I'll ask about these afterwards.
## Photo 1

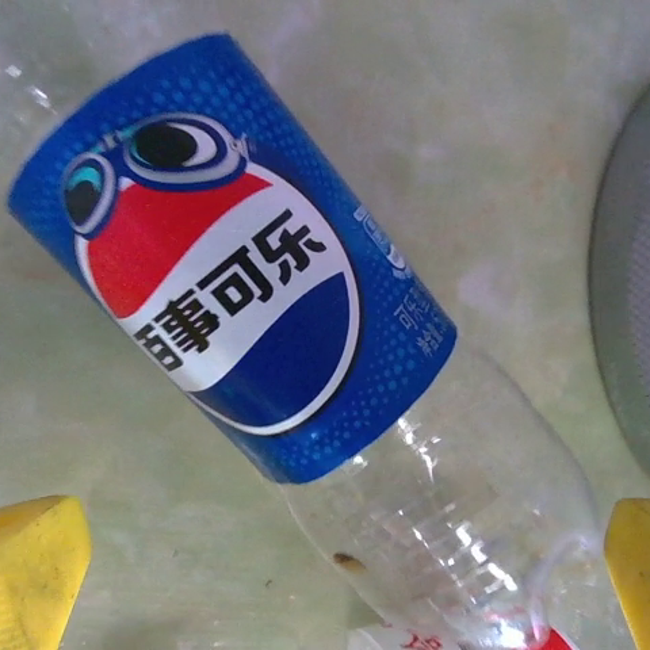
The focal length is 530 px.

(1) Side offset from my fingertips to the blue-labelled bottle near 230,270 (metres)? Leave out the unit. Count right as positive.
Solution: -0.019
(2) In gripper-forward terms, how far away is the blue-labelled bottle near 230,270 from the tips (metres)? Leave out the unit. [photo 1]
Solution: 0.012
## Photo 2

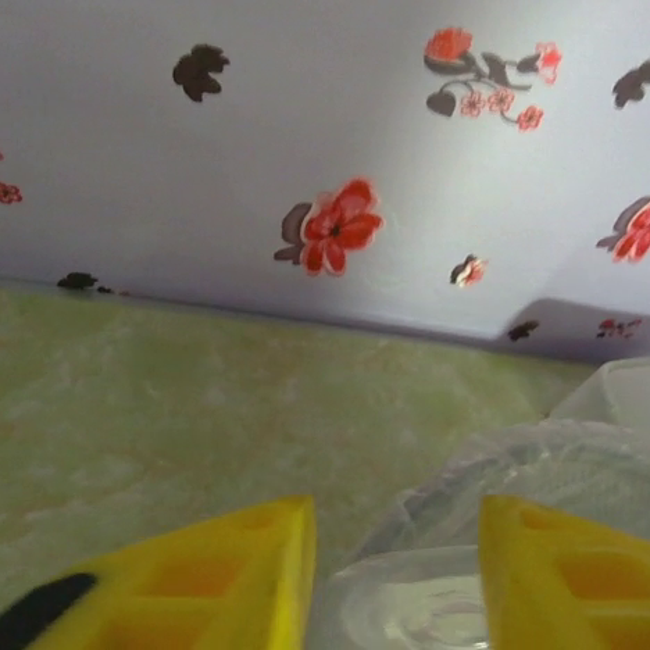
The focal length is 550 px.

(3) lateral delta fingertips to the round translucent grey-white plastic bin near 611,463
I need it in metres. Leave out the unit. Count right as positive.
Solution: +0.079
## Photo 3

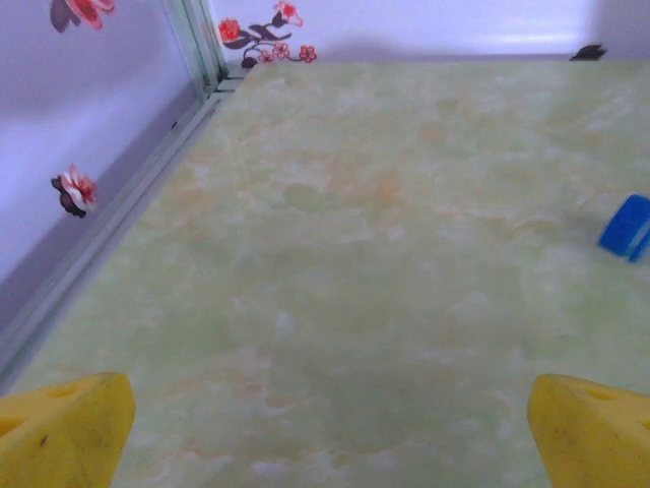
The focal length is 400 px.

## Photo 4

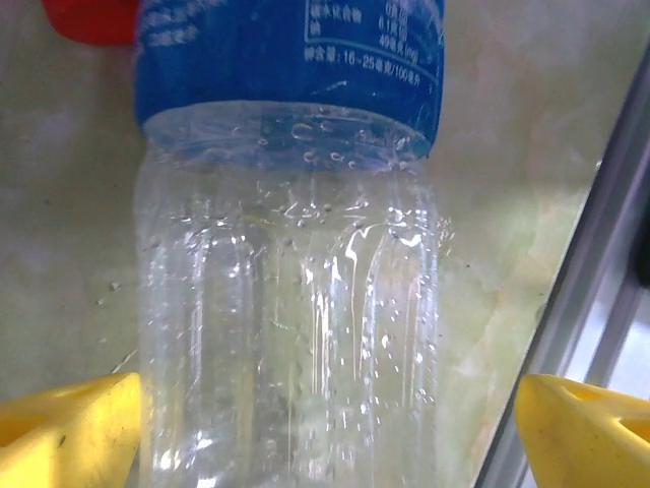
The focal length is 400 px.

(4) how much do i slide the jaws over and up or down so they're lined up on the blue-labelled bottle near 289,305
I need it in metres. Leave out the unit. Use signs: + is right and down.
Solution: -0.011, -0.002
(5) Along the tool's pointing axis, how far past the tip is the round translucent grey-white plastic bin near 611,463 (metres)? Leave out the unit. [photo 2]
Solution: 0.081
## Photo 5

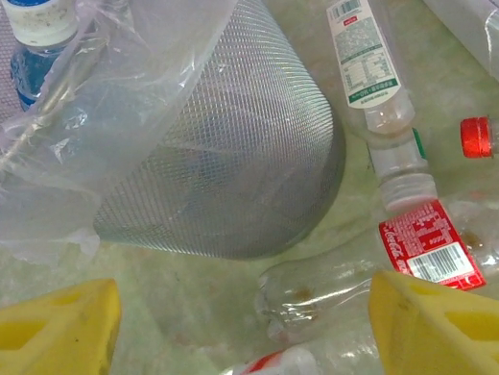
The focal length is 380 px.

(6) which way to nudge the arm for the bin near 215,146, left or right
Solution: left
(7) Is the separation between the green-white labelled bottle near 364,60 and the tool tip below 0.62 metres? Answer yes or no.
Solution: Yes.
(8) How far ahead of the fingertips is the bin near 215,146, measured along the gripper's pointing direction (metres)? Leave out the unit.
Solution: 0.119
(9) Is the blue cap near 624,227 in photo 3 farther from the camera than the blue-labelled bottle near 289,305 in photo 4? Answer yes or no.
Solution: Yes.
